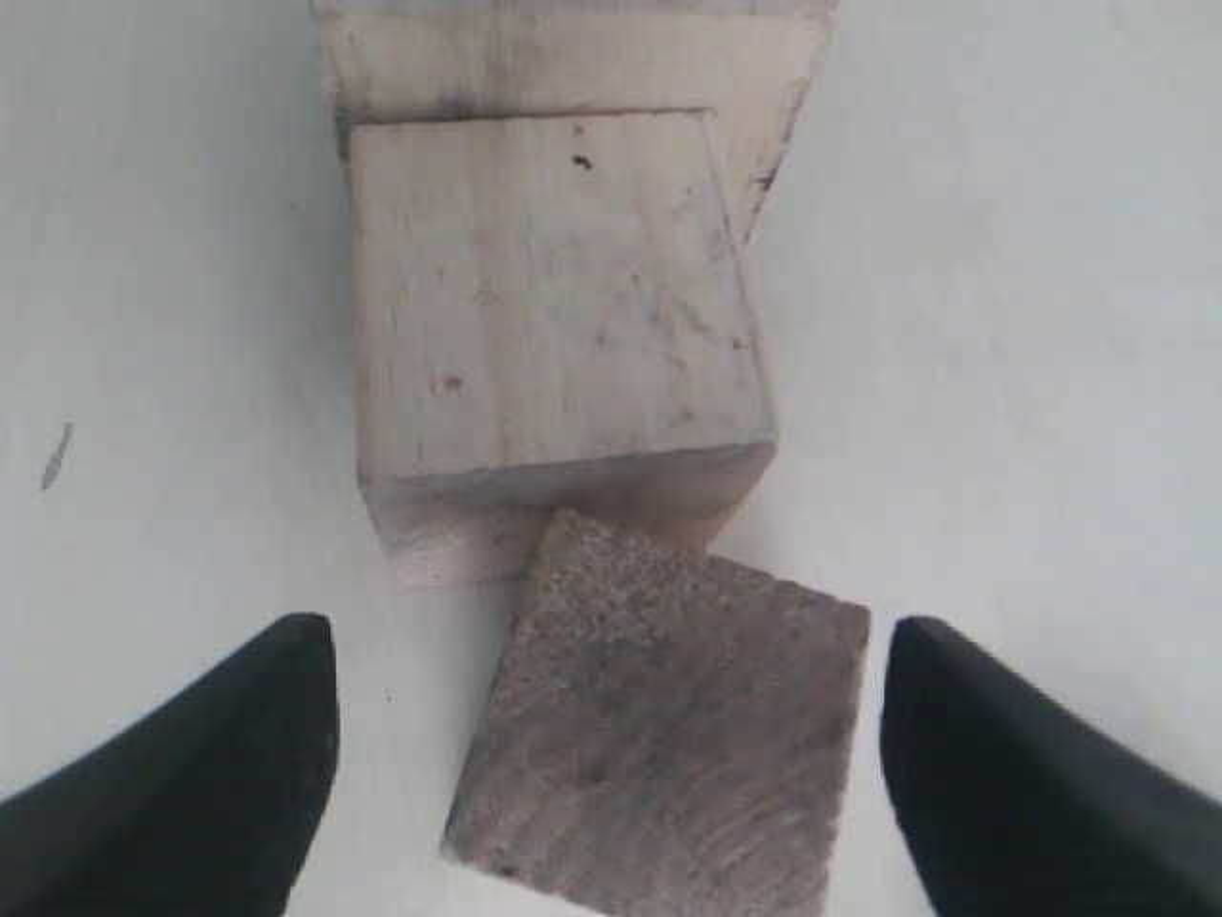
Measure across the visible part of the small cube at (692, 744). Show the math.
True size ≈ 4.6 cm
Opposite edges: (493, 680), (840, 793)
Size in pixels = √((840 − 493)² + (793 − 680)²) = 365 px
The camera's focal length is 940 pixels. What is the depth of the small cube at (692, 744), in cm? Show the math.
Distance = focal length × true size ÷ size in pixels = 940 × 4.6 ÷ 365 = 11.8 cm
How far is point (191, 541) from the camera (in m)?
0.177
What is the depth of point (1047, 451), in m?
0.203
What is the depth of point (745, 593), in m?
0.130
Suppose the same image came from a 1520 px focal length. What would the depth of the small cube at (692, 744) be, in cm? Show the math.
Distance = focal length × true size ÷ size in pixels = 1520 × 4.6 ÷ 365 = 19.2 cm
